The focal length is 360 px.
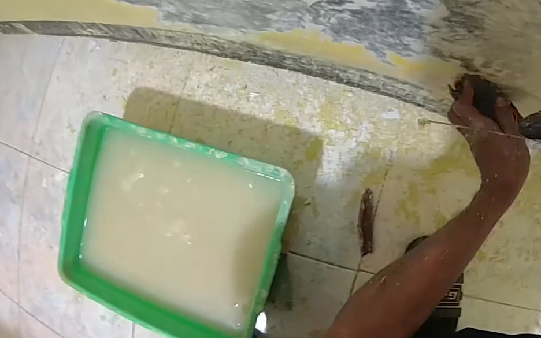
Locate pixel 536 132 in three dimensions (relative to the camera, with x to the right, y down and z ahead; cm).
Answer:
(16.8, -2.7, 18.0)

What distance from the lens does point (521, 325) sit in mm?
498

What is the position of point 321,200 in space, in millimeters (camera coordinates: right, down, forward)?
(84, 53, 586)

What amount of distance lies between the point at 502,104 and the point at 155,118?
1.895 feet

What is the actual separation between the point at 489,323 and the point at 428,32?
0.542m

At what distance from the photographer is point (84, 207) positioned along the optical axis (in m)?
0.583

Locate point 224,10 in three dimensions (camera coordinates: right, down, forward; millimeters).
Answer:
(-65, -200, 420)

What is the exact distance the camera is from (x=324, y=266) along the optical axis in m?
0.578

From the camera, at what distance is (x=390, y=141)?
0.566 metres

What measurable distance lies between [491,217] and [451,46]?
185mm

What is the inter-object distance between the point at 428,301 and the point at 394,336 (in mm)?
51

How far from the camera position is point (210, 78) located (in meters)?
0.634

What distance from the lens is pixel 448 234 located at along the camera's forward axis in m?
0.330

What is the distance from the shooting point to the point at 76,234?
1.881 ft

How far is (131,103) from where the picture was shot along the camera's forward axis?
2.182 ft

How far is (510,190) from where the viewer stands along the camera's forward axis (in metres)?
0.309

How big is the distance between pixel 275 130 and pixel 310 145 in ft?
0.218

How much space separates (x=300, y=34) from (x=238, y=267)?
35.1 centimetres
